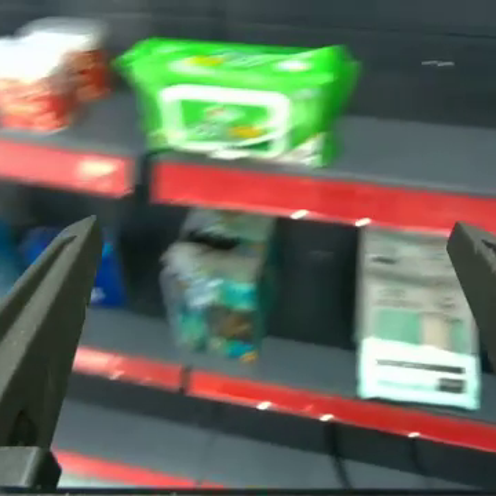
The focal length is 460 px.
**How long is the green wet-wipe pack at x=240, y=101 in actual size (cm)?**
Probably 19.1 cm.

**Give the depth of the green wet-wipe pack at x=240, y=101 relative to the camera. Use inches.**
The depth is 15.9 in.

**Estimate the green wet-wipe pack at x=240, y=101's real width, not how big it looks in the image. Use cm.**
The green wet-wipe pack at x=240, y=101: about 10.6 cm.

